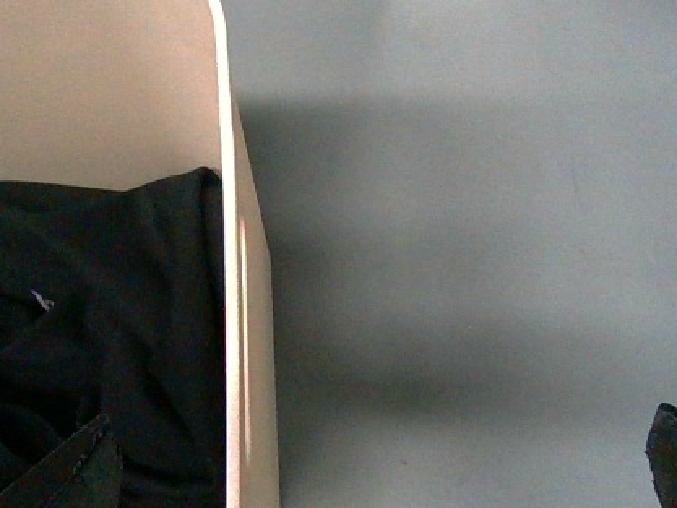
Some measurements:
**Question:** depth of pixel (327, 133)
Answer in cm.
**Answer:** About 41.6 cm from the camera.

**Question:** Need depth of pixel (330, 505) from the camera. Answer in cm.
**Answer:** 35.2 cm.

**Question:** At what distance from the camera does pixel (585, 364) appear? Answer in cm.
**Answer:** About 37.3 cm from the camera.

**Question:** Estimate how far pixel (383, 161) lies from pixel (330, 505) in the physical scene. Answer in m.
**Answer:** Approximately 0.208 m.

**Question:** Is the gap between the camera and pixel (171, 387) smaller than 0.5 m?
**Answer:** yes

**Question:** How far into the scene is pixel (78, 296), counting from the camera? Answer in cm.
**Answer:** About 33.3 cm.

